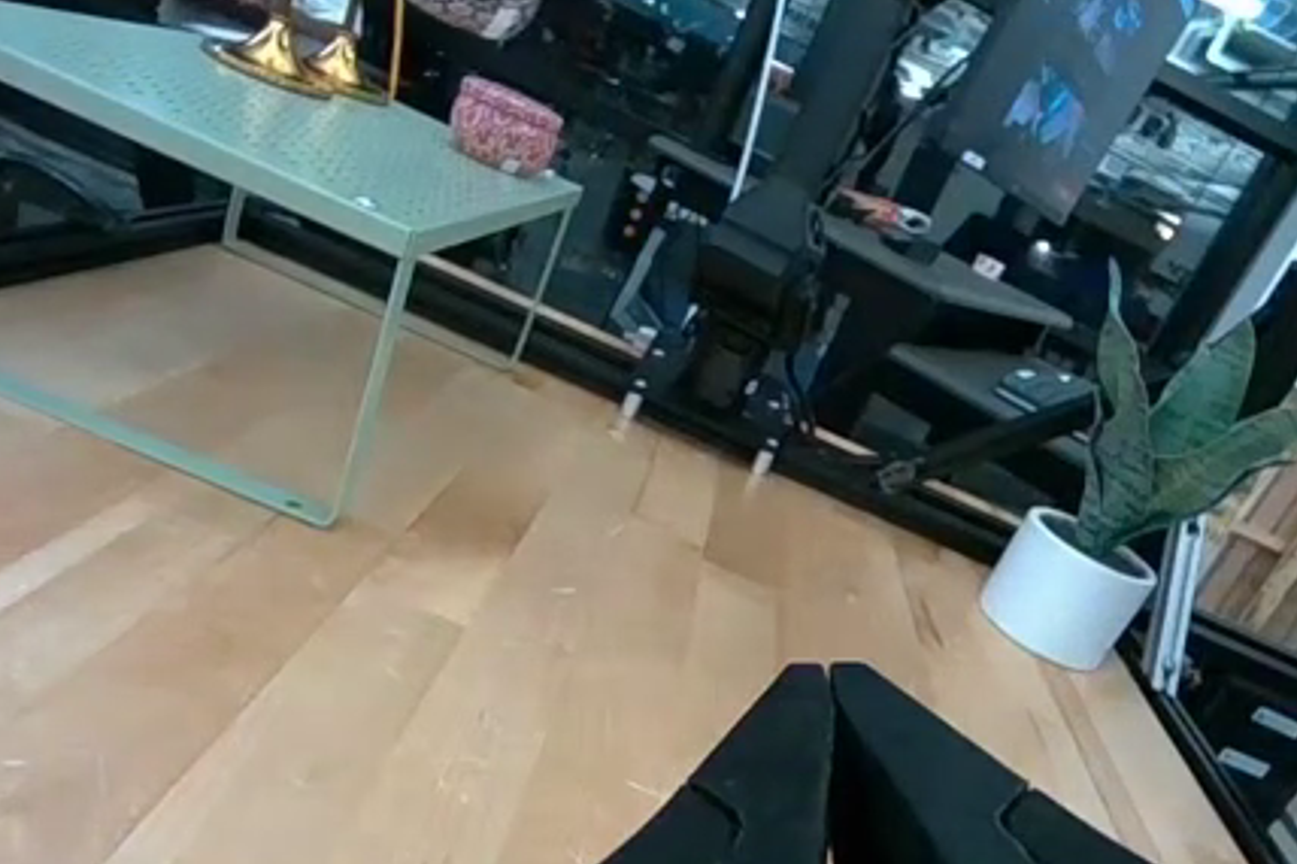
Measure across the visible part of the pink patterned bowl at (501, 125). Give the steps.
Actual size ~ 6.3 cm
Opposite edges: (452, 109), (557, 148)
Apparent size = sqrt((557 - 452)**2 + (148 - 109)**2) = 112 px
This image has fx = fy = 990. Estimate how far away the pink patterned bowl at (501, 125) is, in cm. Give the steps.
Depth = focal length * actual size / apparent size = 990 * 6.3 / 112 = 55.7 cm
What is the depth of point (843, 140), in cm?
68.0
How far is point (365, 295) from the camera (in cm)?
70.8
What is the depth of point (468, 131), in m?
0.572
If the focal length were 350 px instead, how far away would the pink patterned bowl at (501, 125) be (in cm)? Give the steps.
Depth = focal length * actual size / apparent size = 350 * 6.3 / 112 = 19.7 cm
